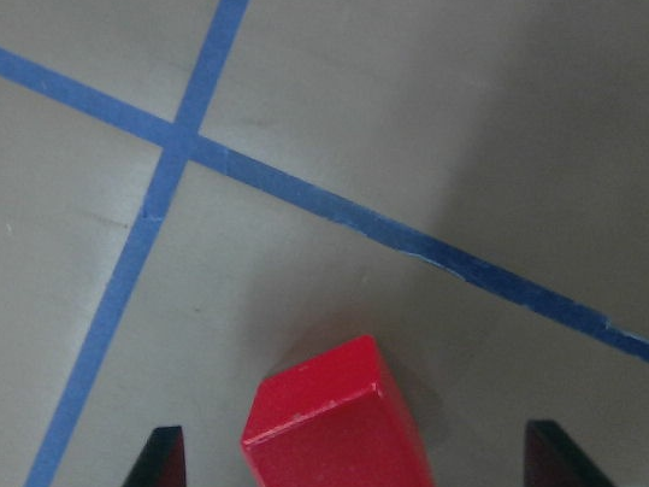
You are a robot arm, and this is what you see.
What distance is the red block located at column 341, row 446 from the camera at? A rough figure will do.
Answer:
around 17 cm
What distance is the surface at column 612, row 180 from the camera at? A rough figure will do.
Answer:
around 21 cm
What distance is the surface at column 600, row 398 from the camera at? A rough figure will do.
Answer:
around 22 cm
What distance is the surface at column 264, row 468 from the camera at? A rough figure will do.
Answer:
around 18 cm
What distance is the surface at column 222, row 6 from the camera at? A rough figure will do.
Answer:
around 20 cm
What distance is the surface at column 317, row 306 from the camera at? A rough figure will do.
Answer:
around 22 cm
